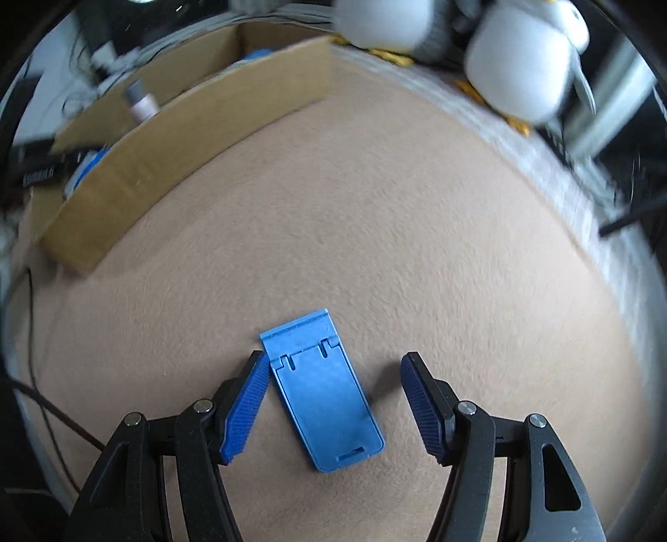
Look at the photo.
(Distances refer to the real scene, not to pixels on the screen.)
Between the spot at (375, 248) and the spot at (487, 155), the distance is 14.9 cm.
The distance of the spot at (316, 75) from the spot at (485, 342) is about 22.3 cm.
Measured point to point, the spot at (304, 238) and the spot at (388, 474) are 13.8 cm apart.
The distance from the camera to the spot at (434, 214) is 15.1 cm.
